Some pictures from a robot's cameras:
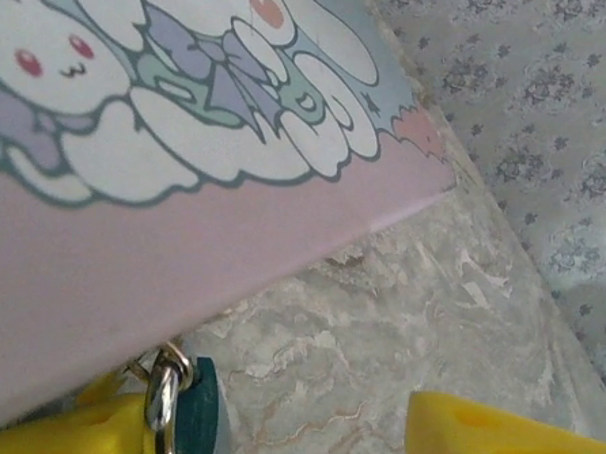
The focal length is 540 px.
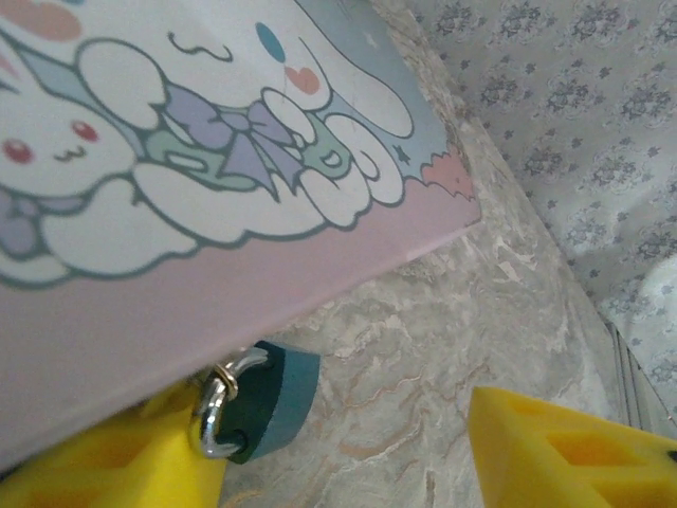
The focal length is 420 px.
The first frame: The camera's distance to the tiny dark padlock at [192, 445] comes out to 9 cm.
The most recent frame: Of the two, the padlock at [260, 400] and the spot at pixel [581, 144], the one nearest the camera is the padlock at [260, 400].
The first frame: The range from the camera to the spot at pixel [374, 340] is 22 cm.
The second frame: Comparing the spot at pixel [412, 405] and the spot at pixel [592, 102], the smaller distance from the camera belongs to the spot at pixel [412, 405].
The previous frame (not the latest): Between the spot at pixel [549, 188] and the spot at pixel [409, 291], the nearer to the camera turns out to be the spot at pixel [409, 291].
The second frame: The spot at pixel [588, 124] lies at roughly 53 cm from the camera.
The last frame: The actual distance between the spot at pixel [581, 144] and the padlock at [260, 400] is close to 59 cm.
